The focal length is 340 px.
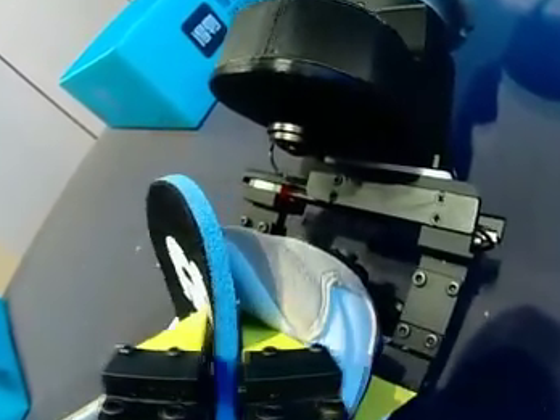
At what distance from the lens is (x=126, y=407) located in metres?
0.067

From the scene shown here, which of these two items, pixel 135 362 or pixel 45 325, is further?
pixel 45 325

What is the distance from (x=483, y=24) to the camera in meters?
0.237

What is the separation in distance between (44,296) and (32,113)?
4.747ft

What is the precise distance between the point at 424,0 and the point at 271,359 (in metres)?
0.157

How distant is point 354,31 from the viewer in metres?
0.083

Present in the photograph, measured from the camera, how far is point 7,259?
4.531 ft

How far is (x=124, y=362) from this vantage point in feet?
0.256

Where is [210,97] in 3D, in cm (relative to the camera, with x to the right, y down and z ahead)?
(-8.3, -13.7, 39.2)

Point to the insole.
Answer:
(182, 248)

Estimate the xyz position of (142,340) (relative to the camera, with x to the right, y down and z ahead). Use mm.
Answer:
(-113, 114, 259)

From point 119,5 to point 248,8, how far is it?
2077 mm

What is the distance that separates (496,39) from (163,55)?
0.341 metres

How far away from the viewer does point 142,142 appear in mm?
457

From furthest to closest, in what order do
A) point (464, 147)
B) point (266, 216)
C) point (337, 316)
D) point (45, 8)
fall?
1. point (45, 8)
2. point (464, 147)
3. point (266, 216)
4. point (337, 316)

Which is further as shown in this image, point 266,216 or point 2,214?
point 2,214

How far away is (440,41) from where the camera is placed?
0.386 feet

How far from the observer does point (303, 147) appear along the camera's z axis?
0.381 feet
